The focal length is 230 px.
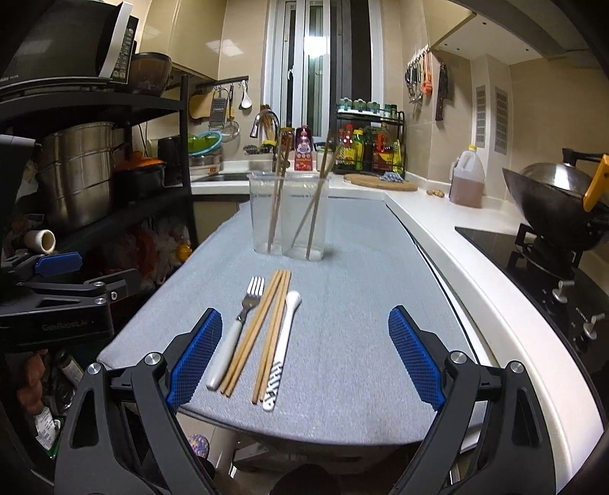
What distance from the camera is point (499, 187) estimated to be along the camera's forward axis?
720 millimetres

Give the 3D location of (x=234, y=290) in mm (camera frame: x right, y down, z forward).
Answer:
(-108, 63, 346)

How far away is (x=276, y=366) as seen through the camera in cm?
22.2

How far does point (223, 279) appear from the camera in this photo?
1.219 feet

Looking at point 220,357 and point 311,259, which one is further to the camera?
point 311,259

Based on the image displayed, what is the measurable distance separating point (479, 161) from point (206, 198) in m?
1.14

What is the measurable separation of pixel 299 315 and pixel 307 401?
129mm

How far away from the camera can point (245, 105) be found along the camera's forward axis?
1.23 m

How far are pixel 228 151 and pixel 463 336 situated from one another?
5.029 ft

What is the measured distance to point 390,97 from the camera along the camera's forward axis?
3.737 feet

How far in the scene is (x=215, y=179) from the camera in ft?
3.92

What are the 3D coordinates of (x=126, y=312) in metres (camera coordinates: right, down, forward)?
(-0.635, 0.226, 0.635)

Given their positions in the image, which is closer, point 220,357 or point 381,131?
point 220,357

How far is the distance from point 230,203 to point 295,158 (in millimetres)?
575

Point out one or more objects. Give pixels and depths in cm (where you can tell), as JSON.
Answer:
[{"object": "grey mat", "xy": [362, 305], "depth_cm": 32.0}, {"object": "clear holder", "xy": [289, 213]}]

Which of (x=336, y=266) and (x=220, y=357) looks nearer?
(x=220, y=357)

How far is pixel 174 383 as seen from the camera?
0.06 metres

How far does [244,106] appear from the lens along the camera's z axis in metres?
1.23
